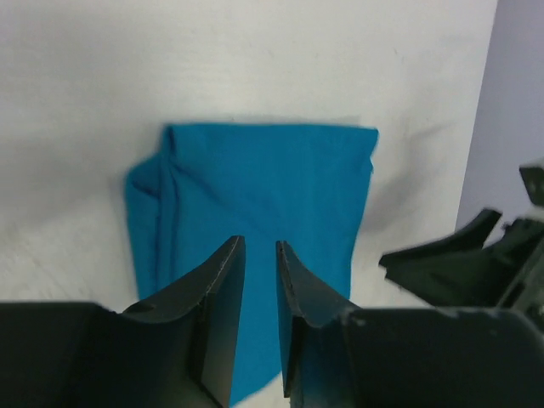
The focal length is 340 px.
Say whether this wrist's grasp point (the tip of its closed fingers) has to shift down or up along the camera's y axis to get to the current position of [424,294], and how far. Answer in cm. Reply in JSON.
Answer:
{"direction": "down", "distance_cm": 5.6}

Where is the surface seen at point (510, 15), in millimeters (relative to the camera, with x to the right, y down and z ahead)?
(375, -295, 506)

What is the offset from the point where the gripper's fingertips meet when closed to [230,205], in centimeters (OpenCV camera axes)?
(-2.0, -1.8, 6.9)

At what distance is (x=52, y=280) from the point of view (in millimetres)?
169

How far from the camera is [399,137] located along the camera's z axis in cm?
37.2

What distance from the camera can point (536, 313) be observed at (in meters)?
0.250

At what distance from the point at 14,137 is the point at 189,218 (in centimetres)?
9.4

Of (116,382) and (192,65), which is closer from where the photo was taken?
(116,382)

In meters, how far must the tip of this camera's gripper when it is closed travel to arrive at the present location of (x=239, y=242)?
0.019

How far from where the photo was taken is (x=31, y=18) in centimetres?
13.8

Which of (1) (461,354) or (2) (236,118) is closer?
(1) (461,354)

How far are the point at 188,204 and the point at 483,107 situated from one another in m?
0.582

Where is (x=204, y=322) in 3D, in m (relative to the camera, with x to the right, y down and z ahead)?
(-0.012, 0.022, 0.062)

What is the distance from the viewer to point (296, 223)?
0.882 feet

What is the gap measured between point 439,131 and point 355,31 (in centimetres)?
23.1

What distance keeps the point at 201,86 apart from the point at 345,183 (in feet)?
0.521

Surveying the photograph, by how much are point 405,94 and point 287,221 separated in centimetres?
21.2

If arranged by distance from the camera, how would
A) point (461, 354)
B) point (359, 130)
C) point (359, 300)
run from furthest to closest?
point (359, 300) → point (359, 130) → point (461, 354)

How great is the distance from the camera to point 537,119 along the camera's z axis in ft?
1.693

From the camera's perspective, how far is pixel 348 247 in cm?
33.3

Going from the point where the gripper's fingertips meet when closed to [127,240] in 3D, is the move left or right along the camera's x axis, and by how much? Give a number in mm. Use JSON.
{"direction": "left", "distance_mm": 76}

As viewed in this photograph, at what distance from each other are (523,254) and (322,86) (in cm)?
20.1

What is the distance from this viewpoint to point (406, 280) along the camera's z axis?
0.279 metres

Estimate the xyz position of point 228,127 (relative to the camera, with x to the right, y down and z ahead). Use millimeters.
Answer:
(-25, -48, 203)

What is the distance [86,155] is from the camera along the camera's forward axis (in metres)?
0.165

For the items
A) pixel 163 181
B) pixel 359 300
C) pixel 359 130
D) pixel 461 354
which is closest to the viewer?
pixel 461 354

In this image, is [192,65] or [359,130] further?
[359,130]
